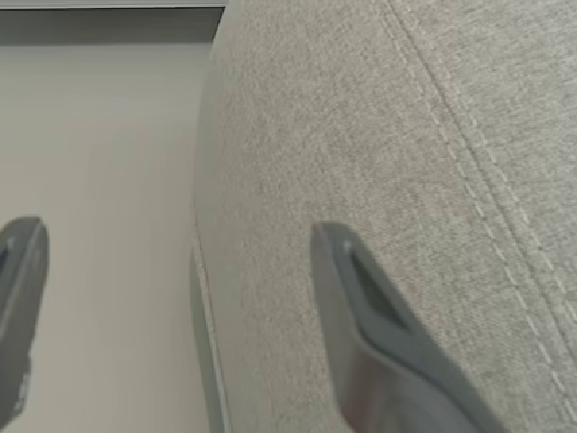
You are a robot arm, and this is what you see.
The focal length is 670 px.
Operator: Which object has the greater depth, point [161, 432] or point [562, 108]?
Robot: point [161, 432]
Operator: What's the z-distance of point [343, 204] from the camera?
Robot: about 21 centimeters
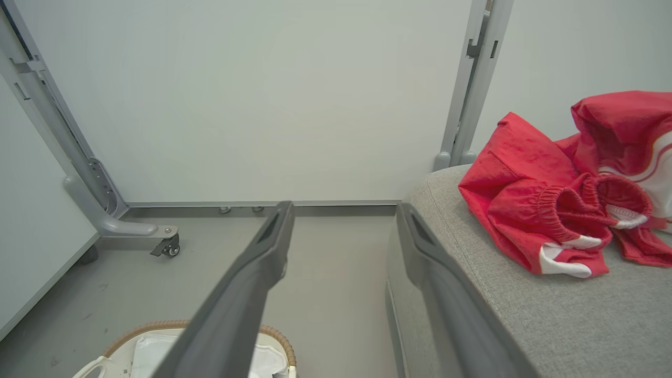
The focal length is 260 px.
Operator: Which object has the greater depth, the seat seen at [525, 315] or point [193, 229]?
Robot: point [193, 229]
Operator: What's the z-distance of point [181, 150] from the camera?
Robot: about 68 centimeters
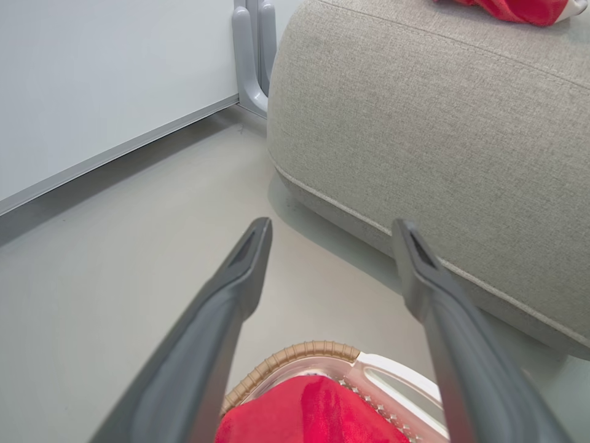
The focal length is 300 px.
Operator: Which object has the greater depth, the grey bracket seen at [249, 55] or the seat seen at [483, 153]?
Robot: the grey bracket
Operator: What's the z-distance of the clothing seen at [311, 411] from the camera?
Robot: about 22 centimeters
